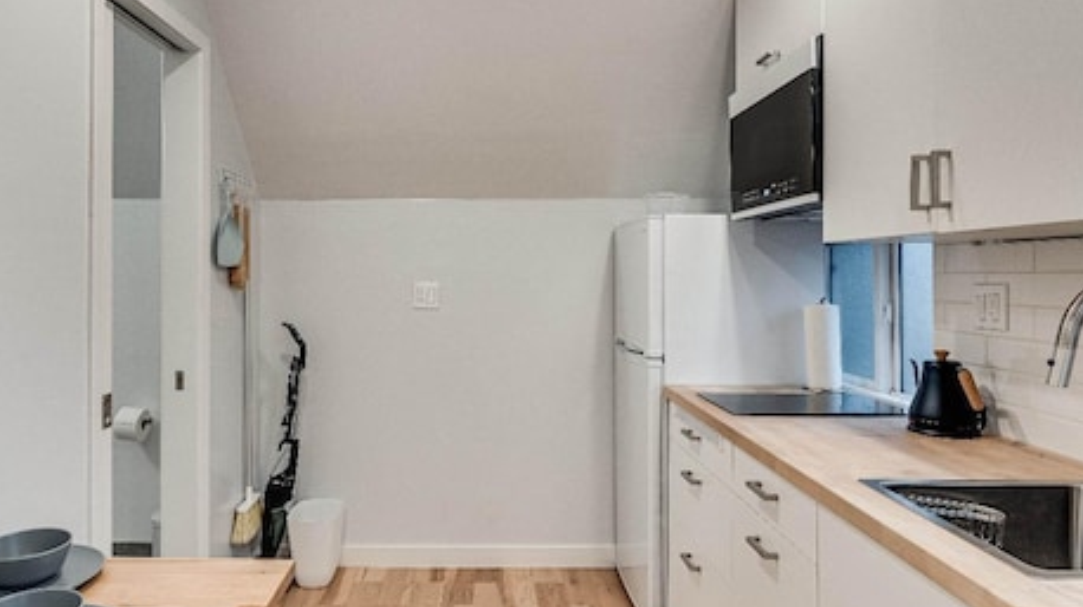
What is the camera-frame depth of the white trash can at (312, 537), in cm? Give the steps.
Edge pixels: (316, 497), (316, 589)
True size across the view ≈ 38.3 cm
Size in the image = 589 − 497 = 92 px
Focal length ≈ 750 px
Depth = focal length × true size ÷ size in the image = 750 × 38.3 ÷ 92 = 312.2 cm
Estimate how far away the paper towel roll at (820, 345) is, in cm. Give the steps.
Edge pixels: (820, 300), (824, 390)
True size across the view ≈ 29.9 cm
Size in the image = √((824 − 820)² + (390 − 300)²) = 90 px
Depth = focal length × true size ÷ size in the image = 750 × 29.9 ÷ 90 = 249.2 cm
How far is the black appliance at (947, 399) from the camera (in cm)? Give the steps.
Edge pixels: (943, 349), (943, 437)
True size across the view ≈ 21.1 cm
Size in the image = 437 − 349 = 88 px
Depth = focal length × true size ÷ size in the image = 750 × 21.1 ÷ 88 = 179.8 cm
